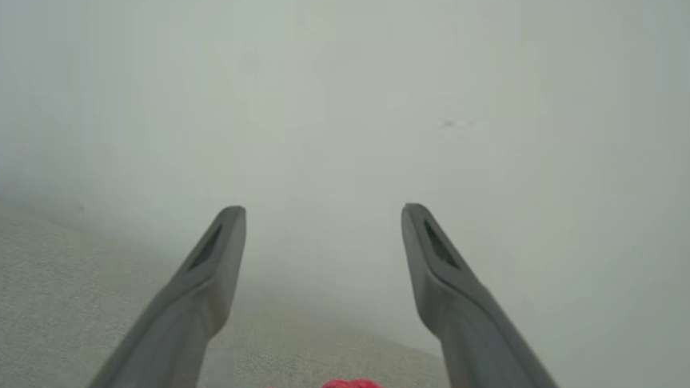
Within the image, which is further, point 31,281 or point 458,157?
point 458,157

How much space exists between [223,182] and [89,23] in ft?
0.75

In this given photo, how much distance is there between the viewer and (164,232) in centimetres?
51.8

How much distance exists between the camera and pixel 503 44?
1.392 feet

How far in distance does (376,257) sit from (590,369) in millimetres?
378

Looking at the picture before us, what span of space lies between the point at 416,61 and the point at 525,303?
360 mm

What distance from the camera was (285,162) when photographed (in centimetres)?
47.8

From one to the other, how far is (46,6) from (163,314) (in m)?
0.51

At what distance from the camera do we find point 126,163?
1.591 ft

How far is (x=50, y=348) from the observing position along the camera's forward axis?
0.25m

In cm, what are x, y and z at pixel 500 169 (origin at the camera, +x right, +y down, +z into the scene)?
(18.6, -3.0, 47.3)

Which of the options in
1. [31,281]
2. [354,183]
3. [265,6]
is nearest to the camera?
[31,281]

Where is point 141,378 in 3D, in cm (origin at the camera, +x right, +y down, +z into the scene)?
(-3.3, 3.0, 6.1)

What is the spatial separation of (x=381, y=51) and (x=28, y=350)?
40.6 cm

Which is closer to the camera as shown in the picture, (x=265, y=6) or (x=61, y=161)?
(x=265, y=6)

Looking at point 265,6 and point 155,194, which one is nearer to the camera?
point 265,6

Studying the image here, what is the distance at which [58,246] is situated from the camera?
0.35m

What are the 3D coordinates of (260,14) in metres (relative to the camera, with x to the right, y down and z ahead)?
(-0.091, -0.193, 0.420)

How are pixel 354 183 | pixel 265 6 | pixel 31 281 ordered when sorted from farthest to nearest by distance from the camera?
pixel 354 183
pixel 265 6
pixel 31 281

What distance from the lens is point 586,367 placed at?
1.889 feet

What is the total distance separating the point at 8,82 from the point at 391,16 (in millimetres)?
459

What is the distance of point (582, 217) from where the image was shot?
0.49m

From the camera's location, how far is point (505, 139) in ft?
1.51
